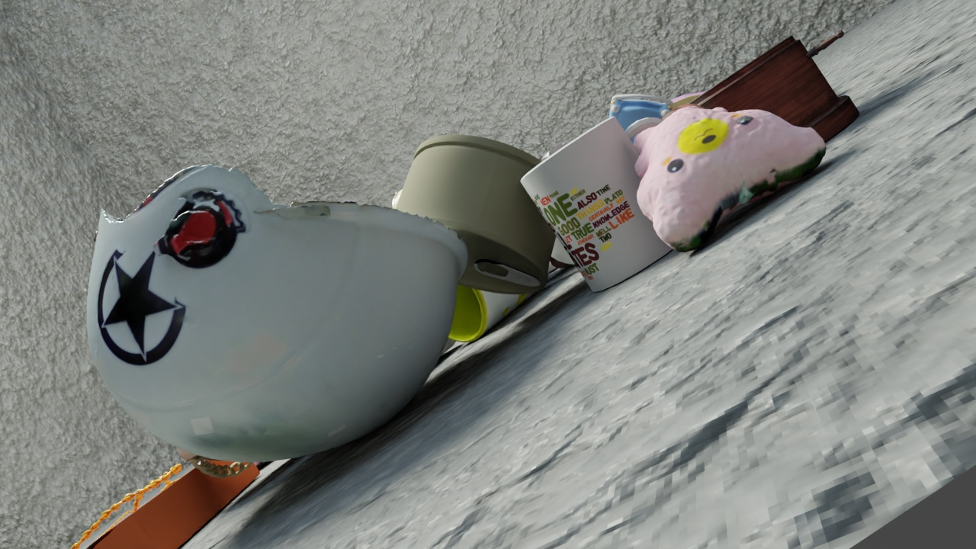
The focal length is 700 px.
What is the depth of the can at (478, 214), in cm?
53.9
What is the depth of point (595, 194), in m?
0.427
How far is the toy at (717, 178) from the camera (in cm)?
40.2
